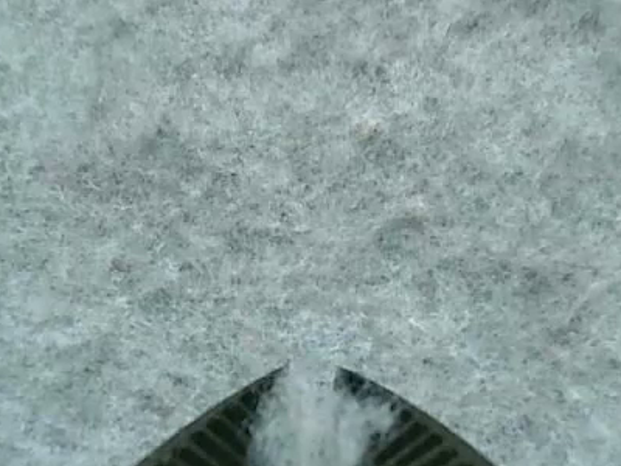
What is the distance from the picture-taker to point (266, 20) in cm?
14.7

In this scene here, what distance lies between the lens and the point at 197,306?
0.139 metres

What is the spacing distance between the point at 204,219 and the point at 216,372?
3.0cm

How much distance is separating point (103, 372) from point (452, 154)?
8.1 cm

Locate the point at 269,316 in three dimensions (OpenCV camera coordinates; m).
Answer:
(-0.008, 0.016, 0.137)

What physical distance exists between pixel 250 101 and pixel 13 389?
0.244 feet

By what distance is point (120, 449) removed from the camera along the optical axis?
136 millimetres

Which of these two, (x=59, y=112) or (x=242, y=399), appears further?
(x=59, y=112)

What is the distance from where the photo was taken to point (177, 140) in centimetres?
14.5

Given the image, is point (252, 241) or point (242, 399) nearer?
point (242, 399)

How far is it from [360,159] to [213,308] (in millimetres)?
42

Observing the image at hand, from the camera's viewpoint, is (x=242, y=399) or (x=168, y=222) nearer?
(x=242, y=399)

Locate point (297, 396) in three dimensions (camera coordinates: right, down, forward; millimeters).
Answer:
(-2, 30, 127)

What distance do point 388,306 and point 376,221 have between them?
0.056 feet

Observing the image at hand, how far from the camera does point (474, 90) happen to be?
0.140 m

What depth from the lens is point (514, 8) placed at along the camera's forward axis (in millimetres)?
142

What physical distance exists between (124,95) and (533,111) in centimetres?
8.2

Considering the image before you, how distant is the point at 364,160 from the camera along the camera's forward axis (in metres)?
0.140

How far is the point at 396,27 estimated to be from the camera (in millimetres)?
144

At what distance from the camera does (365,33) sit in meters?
0.144

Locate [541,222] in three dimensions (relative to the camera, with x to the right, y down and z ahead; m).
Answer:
(0.045, -0.002, 0.135)
